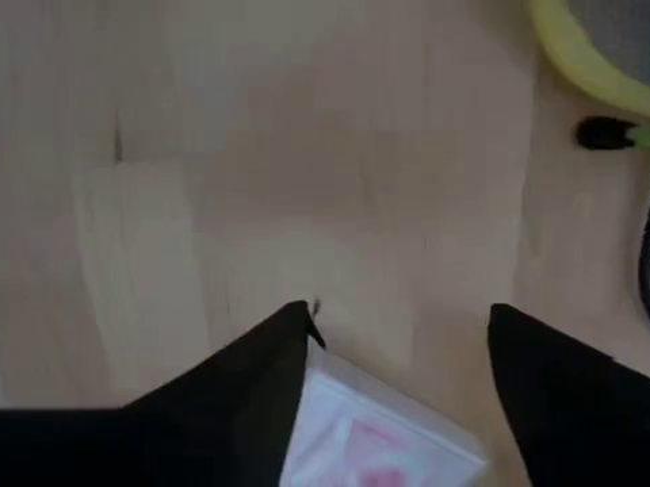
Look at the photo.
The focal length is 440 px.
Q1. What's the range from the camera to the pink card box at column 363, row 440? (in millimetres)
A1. approximately 164 millimetres

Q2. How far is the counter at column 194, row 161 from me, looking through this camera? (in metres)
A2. approximately 0.152 metres

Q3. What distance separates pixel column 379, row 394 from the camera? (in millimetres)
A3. approximately 168 millimetres

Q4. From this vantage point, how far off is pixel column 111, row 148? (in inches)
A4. approximately 5.9 inches

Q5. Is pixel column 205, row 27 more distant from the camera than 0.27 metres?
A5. no

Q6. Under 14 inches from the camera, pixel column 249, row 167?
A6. yes

